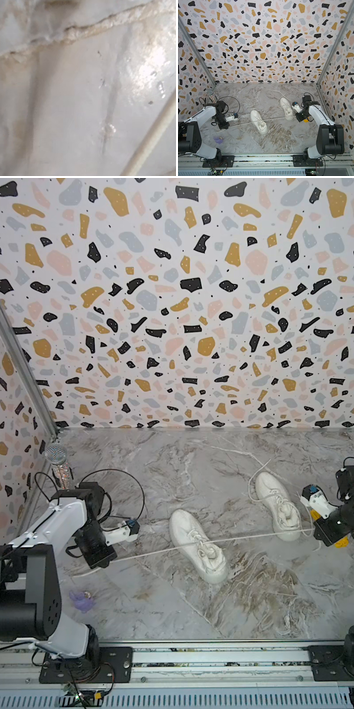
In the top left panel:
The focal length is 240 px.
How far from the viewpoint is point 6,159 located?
0.111 metres

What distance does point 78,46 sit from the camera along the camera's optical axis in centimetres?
10.2

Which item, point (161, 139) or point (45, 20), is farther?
point (161, 139)

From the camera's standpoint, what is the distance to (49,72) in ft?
0.337

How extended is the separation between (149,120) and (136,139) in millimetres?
11

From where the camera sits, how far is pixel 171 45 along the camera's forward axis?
10.9 cm

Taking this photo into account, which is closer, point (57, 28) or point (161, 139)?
point (57, 28)

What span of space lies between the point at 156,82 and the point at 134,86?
0.010 metres

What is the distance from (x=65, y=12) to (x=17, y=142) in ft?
0.187

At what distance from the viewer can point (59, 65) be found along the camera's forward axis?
0.103m

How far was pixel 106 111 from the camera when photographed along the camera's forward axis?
11.3cm

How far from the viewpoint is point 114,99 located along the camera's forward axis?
0.111 m

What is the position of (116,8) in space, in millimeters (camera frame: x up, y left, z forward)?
(29, -11, 100)

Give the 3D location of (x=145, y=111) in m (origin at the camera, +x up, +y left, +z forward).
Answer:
(-0.011, -0.027, 0.116)

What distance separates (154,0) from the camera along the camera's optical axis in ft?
0.335

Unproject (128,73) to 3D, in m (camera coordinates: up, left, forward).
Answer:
(0.005, -0.018, 0.109)

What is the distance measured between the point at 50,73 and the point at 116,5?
0.037m

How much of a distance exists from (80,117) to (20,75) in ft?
0.105

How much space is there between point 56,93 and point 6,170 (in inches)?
1.75

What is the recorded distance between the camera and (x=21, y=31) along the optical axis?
0.096 meters
